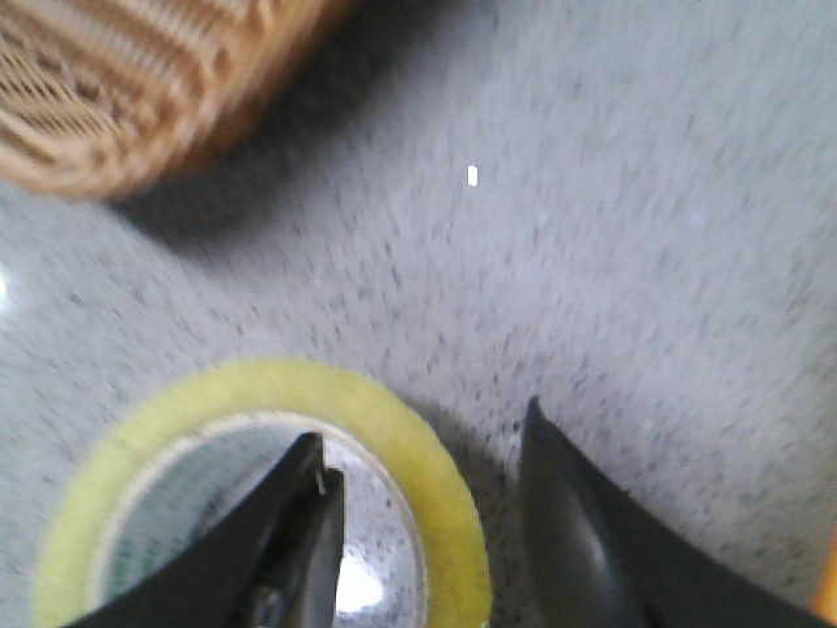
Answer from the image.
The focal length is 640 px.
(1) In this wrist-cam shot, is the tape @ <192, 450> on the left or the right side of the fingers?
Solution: Left.
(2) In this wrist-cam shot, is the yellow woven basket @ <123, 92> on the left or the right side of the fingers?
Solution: Left.
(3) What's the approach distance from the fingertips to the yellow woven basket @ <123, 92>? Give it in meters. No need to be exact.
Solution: 0.16 m.
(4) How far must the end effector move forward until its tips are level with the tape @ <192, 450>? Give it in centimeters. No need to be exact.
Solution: 4 cm.
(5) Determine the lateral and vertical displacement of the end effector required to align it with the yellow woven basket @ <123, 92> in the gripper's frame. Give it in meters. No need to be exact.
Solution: 0.11 m to the left / 0.06 m up.
